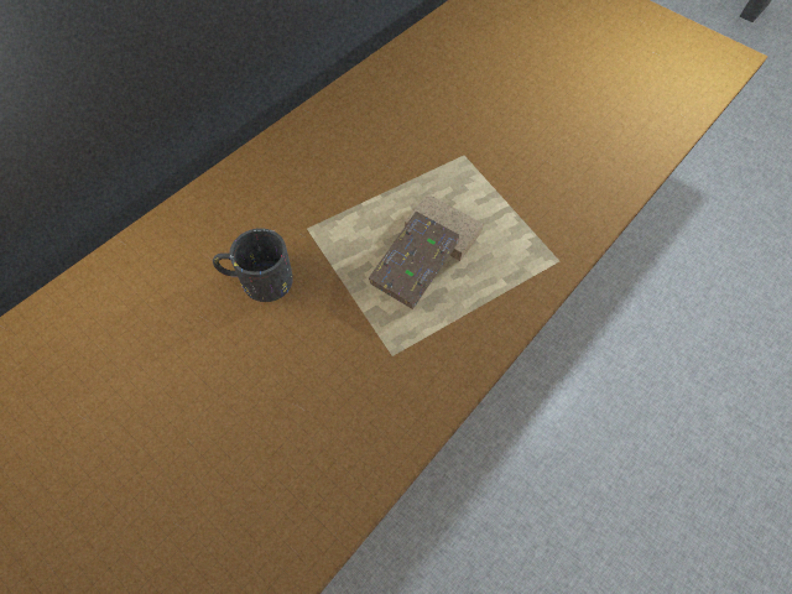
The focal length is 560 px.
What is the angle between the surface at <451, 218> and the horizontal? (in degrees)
0
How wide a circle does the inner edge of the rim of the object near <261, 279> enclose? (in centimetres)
8
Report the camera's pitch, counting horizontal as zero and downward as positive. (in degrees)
61
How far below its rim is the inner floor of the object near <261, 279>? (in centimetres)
9
